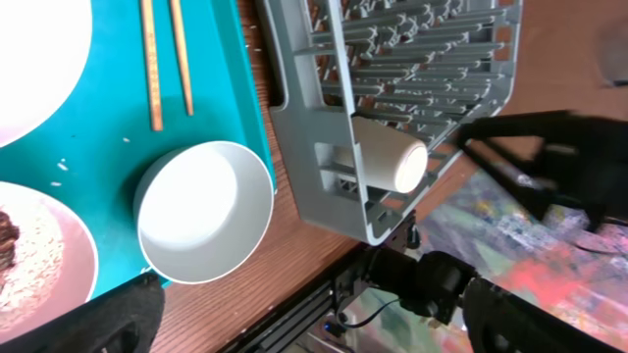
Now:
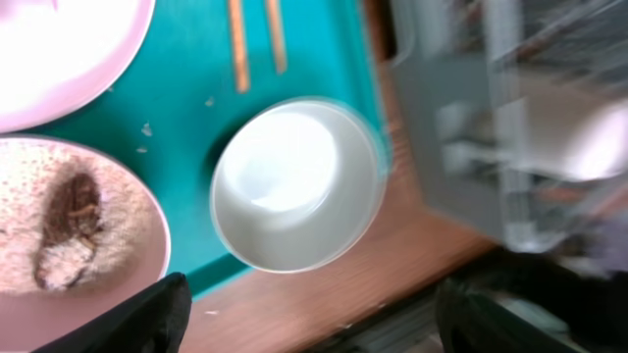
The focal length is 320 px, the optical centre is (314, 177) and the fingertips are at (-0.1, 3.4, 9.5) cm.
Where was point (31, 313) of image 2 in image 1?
out of view
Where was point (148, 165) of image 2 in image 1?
[66, 196]
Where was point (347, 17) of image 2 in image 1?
[246, 74]
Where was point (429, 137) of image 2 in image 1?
[308, 165]
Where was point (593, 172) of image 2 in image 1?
[410, 187]
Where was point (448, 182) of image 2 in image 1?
[325, 198]
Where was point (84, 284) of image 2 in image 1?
out of view
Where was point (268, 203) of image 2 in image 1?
[180, 227]
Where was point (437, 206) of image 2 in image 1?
[315, 217]
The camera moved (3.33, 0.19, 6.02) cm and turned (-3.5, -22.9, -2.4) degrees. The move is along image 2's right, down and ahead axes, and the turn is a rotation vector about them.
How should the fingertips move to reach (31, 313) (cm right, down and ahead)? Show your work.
Same point in image 1: out of view, so can't triangulate
Depth: about 18.4 cm
Right of the camera: about -16.5 cm
Down from the camera: about 7.9 cm
From the fingertips = (right, down, depth) - fingertips = (-16.5, 7.9, 18.4) - (-0.1, 3.4, 9.5) = (-16.4, 4.5, 8.9) cm
Between the fingers? no
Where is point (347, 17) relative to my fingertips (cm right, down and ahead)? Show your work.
Same point in image 1: (246, 74)
Lens distortion: small
Corrected for the turn = (246, 74) rotated by (3.5, 22.9, 2.4) degrees = (381, 52)
Shift in y = 52 - 17 = 35 px
Pixels from centre = 52 - 177 = -125 px
Depth = (focal length * move down - pixels from centre * move ahead) / shift = (320 * 0.19 - (-125) * 6.02) / 35 = (60.8 - (-752.5)) / 35 = 813.3 / 35 = 23.2 cm
Right of the camera: about 2.4 cm
Down from the camera: about -11.8 cm
From the fingertips = (right, down, depth) - fingertips = (2.4, -11.8, 23.2) - (-0.1, 3.4, 9.5) = (2.5, -15.2, 13.7) cm
Between the fingers? no
